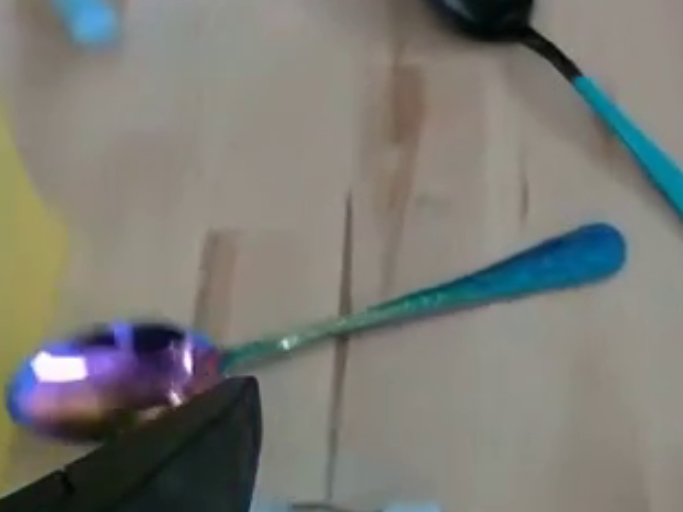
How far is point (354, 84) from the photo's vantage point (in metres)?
0.250

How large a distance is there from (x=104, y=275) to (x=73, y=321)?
0.054ft

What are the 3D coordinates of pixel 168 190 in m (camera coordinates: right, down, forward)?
(-0.055, -0.021, 0.243)

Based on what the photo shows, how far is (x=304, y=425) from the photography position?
20.3cm

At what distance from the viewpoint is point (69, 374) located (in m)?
0.192

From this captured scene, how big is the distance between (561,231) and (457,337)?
0.154 feet

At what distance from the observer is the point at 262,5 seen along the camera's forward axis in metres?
0.271

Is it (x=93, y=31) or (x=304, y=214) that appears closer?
(x=304, y=214)

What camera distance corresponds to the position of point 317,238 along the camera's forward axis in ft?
0.746

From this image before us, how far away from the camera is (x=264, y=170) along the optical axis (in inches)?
9.48

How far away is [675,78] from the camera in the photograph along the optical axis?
23.3cm

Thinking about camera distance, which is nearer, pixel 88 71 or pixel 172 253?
pixel 172 253

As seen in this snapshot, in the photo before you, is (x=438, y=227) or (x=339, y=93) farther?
(x=339, y=93)

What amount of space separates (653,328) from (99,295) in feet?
0.547

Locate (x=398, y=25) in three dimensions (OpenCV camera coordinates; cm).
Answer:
(2.1, -8.2, 25.9)

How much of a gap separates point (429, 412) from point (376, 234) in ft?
0.192

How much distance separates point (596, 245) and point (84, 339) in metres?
0.147

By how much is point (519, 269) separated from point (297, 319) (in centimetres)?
6.8

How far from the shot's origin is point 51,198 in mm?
248

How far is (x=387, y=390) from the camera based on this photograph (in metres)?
0.203

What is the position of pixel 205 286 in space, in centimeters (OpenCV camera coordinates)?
(-4.1, 1.0, 22.6)

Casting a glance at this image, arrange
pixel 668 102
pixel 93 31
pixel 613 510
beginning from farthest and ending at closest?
pixel 93 31, pixel 668 102, pixel 613 510

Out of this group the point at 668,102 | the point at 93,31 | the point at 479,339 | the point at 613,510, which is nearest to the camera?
the point at 613,510
